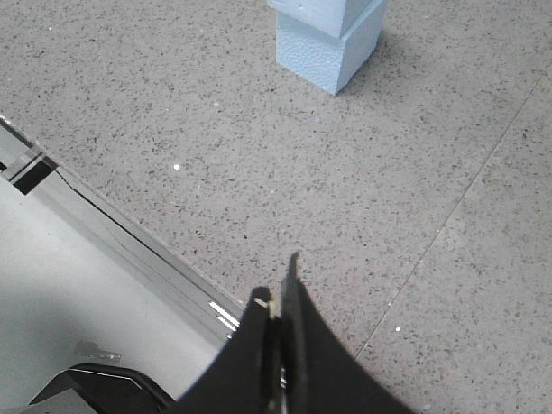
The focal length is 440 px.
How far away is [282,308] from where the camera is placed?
0.101 metres

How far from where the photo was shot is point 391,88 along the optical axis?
35.9 centimetres

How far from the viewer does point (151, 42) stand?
14.82 inches

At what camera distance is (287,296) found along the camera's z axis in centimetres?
10.6

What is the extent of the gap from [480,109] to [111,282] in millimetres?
1021

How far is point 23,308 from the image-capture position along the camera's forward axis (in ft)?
3.660

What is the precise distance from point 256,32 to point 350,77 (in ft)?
0.305

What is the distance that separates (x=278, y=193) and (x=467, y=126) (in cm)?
15.7

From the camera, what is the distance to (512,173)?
0.327 metres

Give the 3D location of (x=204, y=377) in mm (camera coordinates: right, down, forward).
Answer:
(-12, 28, 75)

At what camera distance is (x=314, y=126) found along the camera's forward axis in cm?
34.3

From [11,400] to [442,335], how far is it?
1.101 m

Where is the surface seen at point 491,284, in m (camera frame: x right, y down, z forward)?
(0.139, 0.050, 0.292)

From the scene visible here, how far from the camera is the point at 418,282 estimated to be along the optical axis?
11.49 inches

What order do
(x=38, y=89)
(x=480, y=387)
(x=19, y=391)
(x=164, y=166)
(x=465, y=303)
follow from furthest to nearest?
(x=19, y=391) > (x=38, y=89) > (x=164, y=166) > (x=465, y=303) > (x=480, y=387)

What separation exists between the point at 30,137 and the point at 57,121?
0.023m

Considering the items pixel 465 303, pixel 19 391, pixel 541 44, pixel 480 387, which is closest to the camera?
pixel 480 387

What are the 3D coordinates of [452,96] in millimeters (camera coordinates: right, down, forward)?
(140, -88, 356)

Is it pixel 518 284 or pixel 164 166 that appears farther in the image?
pixel 164 166

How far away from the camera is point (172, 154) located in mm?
330

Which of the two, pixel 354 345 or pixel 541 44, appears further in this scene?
pixel 541 44

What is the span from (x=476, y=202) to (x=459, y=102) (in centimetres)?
8.8

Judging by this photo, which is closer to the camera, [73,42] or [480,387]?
[480,387]
